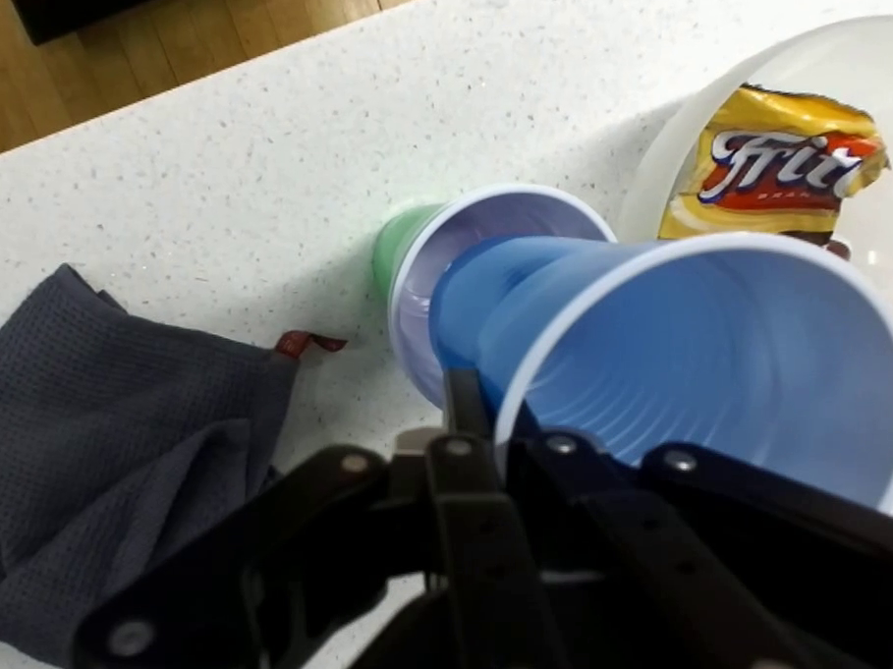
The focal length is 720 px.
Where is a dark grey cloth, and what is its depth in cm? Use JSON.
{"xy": [113, 412], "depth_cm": 36.2}
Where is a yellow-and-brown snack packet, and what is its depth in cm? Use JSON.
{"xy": [790, 153], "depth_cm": 33.7}
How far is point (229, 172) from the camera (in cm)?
35.6
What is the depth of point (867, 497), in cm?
15.9
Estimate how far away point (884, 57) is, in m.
0.317
